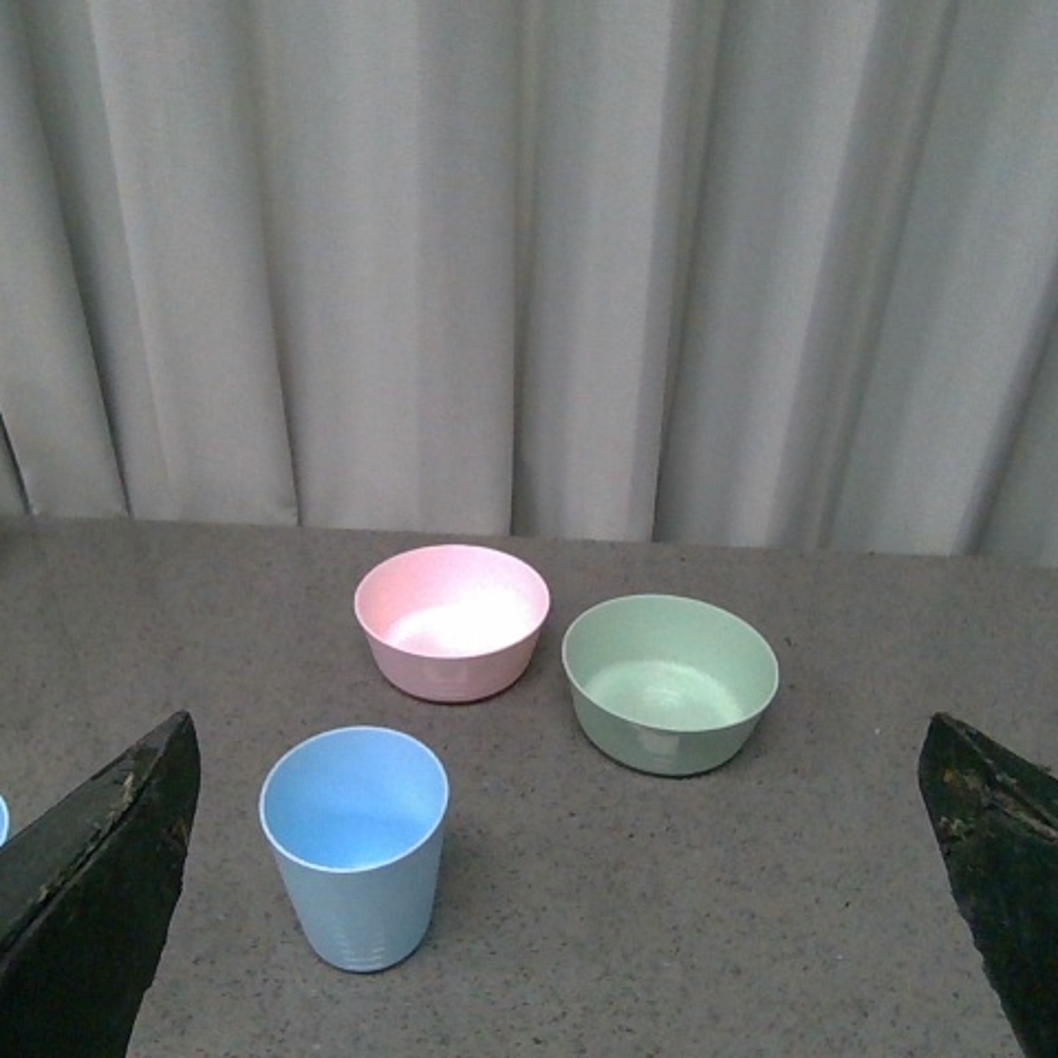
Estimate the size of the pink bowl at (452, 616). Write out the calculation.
Actual size ≈ 11.4 cm
Opposite edges: (360, 623), (541, 623)
Size in pixels = 541 - 360 = 181 px
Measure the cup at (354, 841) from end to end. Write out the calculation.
Actual size ≈ 10.0 cm
Opposite edges: (354, 728), (354, 970)
Size in pixels = 970 - 728 = 242 px
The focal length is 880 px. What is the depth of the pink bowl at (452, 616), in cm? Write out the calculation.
Distance = focal length · actual size / size in pixels = 880 · 11.4 / 181 = 55.4 cm
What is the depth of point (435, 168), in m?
0.56
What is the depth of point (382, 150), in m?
0.56
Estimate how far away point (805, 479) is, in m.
0.70
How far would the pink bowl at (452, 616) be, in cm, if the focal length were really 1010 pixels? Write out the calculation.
Distance = focal length · actual size / size in pixels = 1010 · 11.4 / 181 = 63.6 cm
